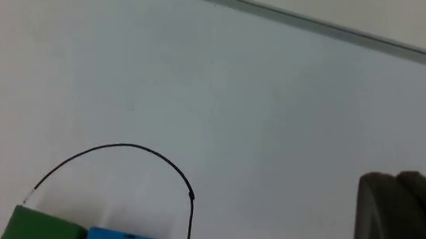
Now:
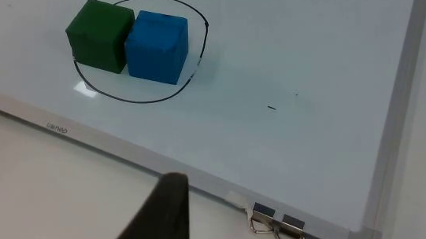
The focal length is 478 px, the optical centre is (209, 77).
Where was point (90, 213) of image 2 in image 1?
out of view
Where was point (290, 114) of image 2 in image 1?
out of view
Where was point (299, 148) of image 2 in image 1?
out of view
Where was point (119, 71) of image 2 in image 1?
out of view
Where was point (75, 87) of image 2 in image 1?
out of view
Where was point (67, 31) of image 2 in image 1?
out of view
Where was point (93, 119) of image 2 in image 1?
out of view
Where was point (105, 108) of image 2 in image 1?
out of view
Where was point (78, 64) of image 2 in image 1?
out of view
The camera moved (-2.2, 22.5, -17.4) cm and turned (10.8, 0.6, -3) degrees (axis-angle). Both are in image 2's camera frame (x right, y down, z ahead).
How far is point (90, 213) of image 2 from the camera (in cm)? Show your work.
Match in image 1: out of view, so can't triangulate
Depth ≈ 40.5 cm
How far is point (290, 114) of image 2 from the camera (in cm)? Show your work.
Match in image 1: out of view, so can't triangulate
Depth ≈ 46.9 cm
